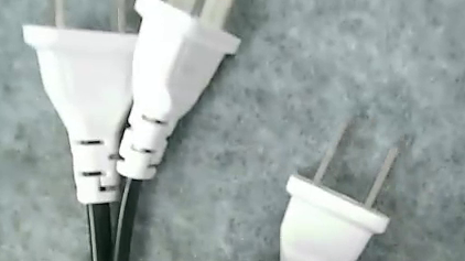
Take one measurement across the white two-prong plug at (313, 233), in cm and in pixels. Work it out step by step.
Real span ~ 2.0 cm
Edge pixels: (279, 228), (366, 242)
Span in the image = sqrt((366 - 279)**2 + (242 - 228)**2) = 88 px
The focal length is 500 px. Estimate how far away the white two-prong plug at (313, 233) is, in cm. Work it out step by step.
Distance = focal length * real span / span in the image = 500 * 2.0 / 88 = 11.4 cm
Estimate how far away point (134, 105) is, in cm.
11.6
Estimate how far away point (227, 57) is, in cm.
12.5
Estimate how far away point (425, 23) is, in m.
0.12
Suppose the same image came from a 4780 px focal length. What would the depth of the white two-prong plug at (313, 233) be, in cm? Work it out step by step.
Distance = focal length * real span / span in the image = 4780 * 2.0 / 88 = 108.6 cm
